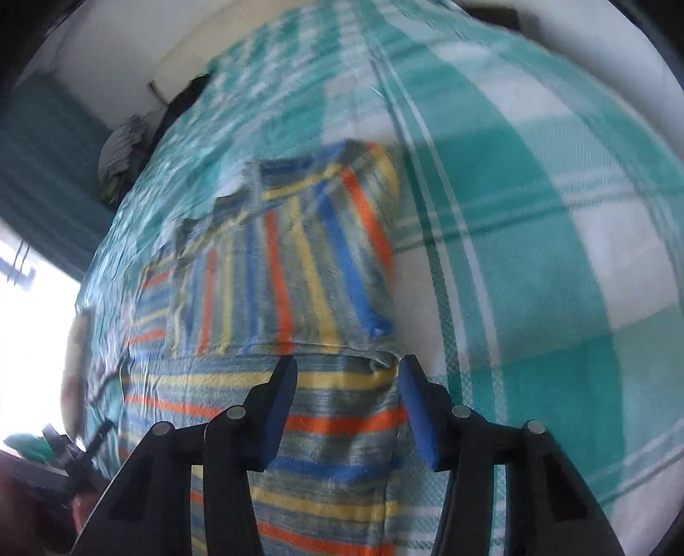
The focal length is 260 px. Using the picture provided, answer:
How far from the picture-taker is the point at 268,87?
522 mm

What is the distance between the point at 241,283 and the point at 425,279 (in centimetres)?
13.5

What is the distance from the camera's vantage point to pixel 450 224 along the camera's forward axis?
0.458 ft

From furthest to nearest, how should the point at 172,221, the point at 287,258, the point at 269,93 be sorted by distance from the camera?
the point at 269,93, the point at 172,221, the point at 287,258

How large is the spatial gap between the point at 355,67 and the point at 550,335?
1.345ft

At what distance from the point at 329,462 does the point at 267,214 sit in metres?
0.188

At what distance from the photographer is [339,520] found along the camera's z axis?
0.333 ft

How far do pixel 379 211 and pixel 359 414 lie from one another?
0.113 m

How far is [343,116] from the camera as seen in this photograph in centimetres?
22.9

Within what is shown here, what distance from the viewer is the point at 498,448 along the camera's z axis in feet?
0.186

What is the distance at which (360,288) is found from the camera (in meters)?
0.136

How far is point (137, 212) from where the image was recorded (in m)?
0.563

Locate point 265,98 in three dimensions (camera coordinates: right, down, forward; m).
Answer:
(-0.182, -0.444, 0.455)

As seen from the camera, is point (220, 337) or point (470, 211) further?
point (220, 337)

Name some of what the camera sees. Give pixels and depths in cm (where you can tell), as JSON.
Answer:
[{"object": "sweater", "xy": [299, 274], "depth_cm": 16.3}, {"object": "window", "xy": [26, 325]}, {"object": "bed", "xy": [535, 193], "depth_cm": 11.8}]

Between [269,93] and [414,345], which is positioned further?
[269,93]

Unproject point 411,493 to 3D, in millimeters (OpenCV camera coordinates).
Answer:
(33, 99, 99)

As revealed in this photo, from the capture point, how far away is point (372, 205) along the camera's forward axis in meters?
0.152
